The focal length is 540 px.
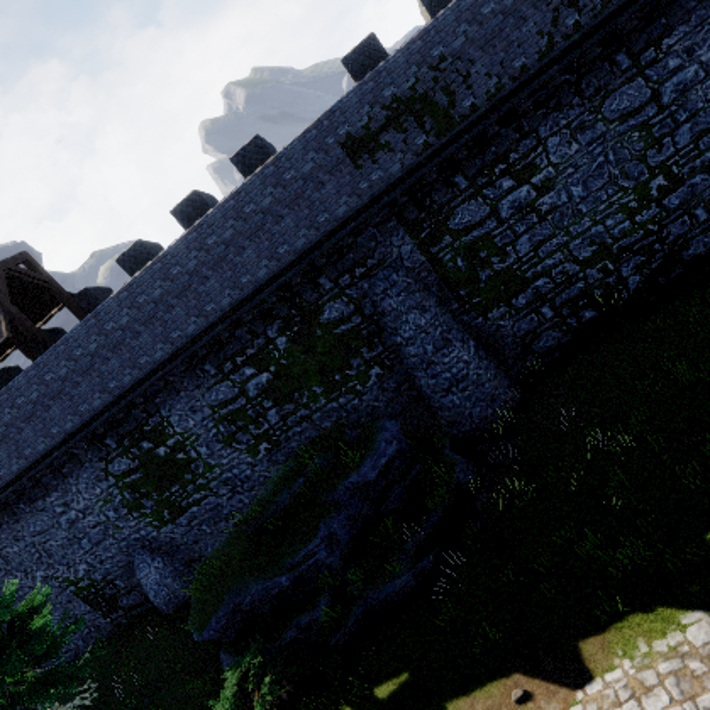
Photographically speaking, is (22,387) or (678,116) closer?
(678,116)

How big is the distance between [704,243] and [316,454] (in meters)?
13.1

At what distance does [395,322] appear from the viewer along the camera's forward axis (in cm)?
1677

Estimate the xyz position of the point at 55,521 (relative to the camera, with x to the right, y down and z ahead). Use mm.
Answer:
(-11878, 6542, 21105)

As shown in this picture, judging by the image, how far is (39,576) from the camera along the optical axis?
73.4 feet

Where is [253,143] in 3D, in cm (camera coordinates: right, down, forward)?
(-357, -738, 1880)

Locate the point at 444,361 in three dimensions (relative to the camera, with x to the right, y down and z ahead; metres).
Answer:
(2.70, 0.20, 16.56)

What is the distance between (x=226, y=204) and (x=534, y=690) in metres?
13.8

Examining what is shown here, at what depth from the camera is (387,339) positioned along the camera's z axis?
17.8 m

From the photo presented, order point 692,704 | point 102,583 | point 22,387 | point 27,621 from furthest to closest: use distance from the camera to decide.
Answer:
point 102,583 → point 22,387 → point 27,621 → point 692,704

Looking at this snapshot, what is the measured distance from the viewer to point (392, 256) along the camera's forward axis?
1661cm

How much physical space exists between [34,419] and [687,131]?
72.7 feet

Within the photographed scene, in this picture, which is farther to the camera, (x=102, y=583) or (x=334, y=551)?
(x=102, y=583)

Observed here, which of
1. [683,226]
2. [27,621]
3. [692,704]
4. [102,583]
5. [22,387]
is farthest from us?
[102,583]

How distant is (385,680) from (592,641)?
4.75 meters

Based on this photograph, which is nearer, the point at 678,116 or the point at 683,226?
the point at 678,116

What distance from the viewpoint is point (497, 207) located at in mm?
15997

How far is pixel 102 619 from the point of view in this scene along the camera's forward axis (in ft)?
76.7

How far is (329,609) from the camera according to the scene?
14.0m

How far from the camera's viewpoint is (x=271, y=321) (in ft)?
57.5

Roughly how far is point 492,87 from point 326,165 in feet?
15.6

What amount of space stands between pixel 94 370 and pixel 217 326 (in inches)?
178

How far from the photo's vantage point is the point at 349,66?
17.8m
